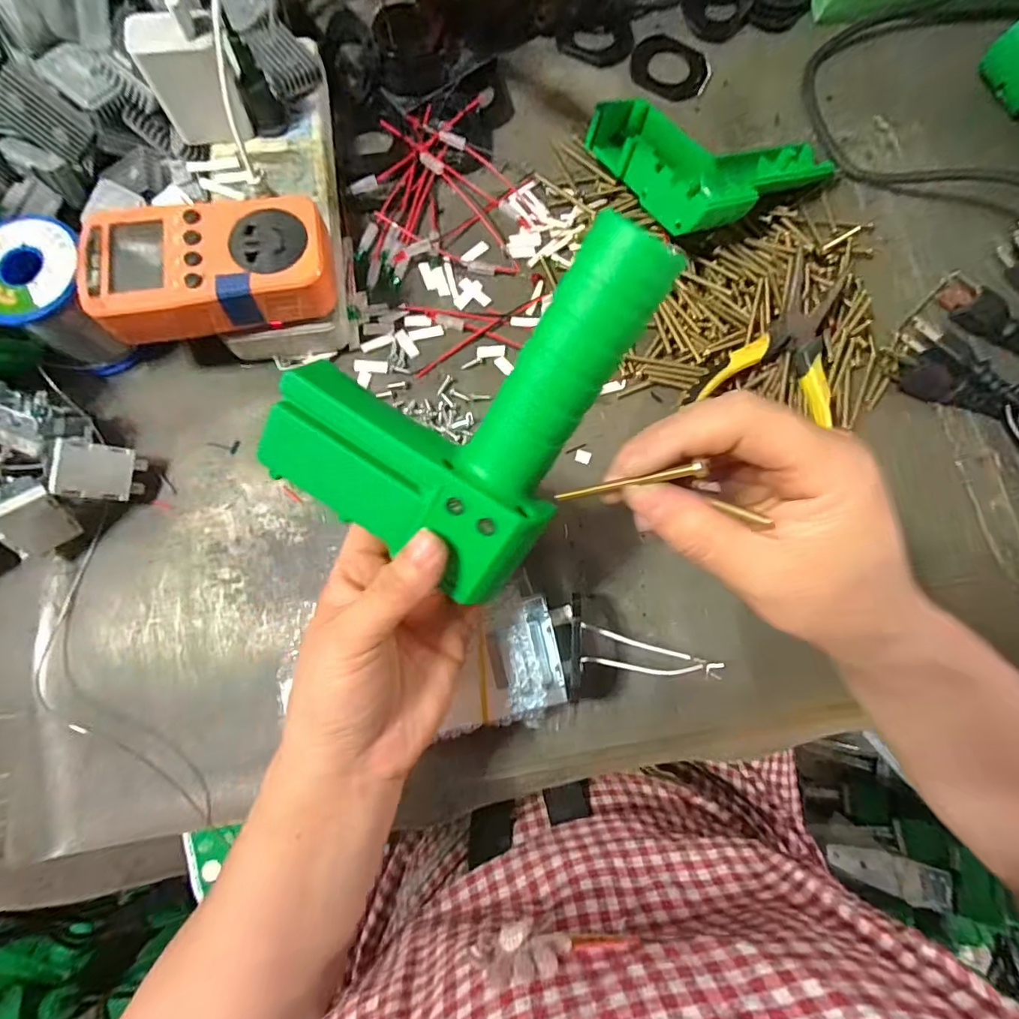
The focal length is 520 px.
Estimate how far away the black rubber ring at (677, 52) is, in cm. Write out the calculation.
Edge pixels: (633, 48), (705, 87)
Real span ≈ 6.4 cm
Span in the image = √((705 - 633)² + (87 - 48)²) = 82 px
Depth = focal length · real span / span in the image = 520 · 6.4 / 82 = 40.6 cm
